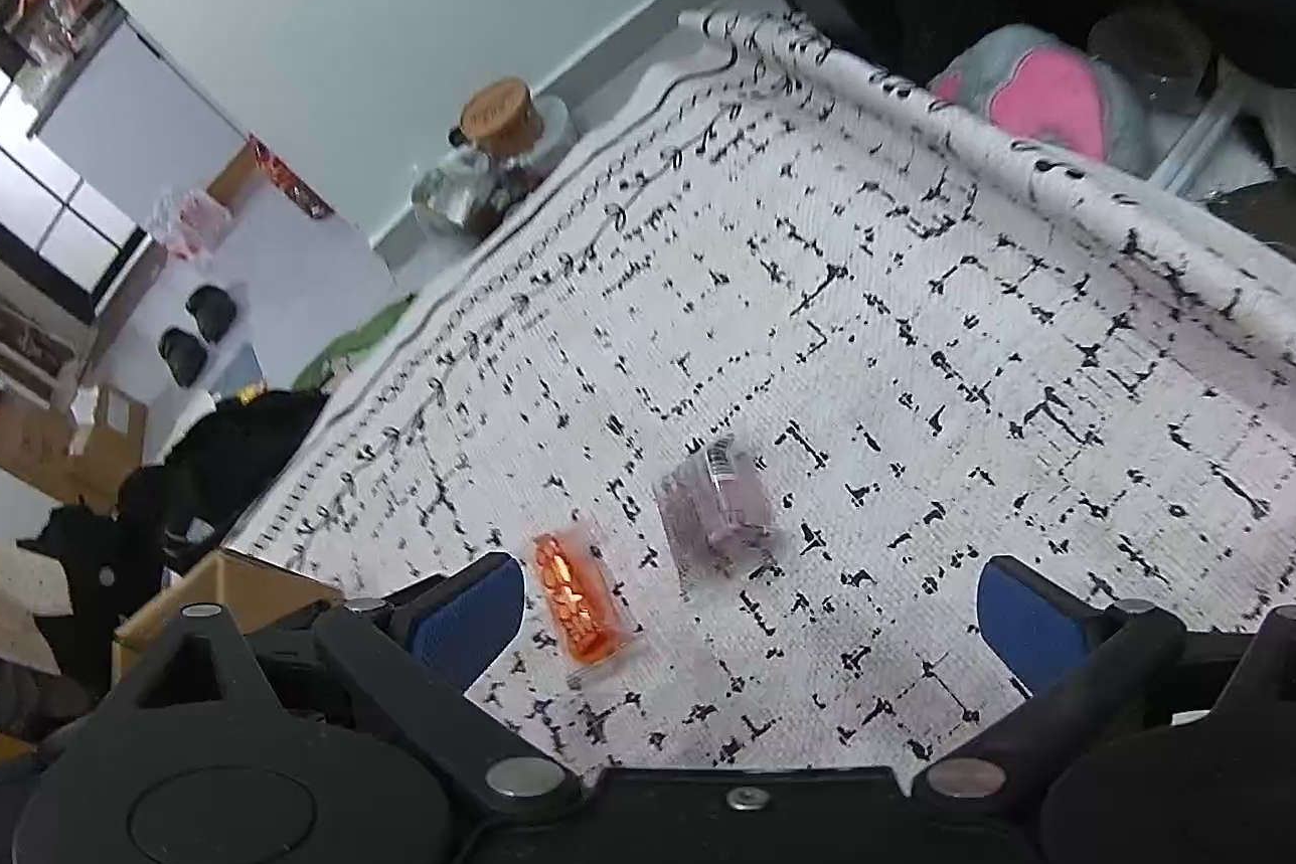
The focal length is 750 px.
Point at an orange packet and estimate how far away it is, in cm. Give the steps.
Pixel: (582, 600)
Edge pixels: (548, 610), (606, 582)
Apparent size = √((606 − 548)² + (610 − 582)²) = 64 px
Actual size ≈ 2.6 cm
Depth = focal length × actual size / apparent size = 750 × 2.6 / 64 = 30.5 cm
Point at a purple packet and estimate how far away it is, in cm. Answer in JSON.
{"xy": [717, 513], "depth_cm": 27.0}
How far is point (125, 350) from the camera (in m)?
1.947
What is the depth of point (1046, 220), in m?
0.267
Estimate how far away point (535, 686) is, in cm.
29.5
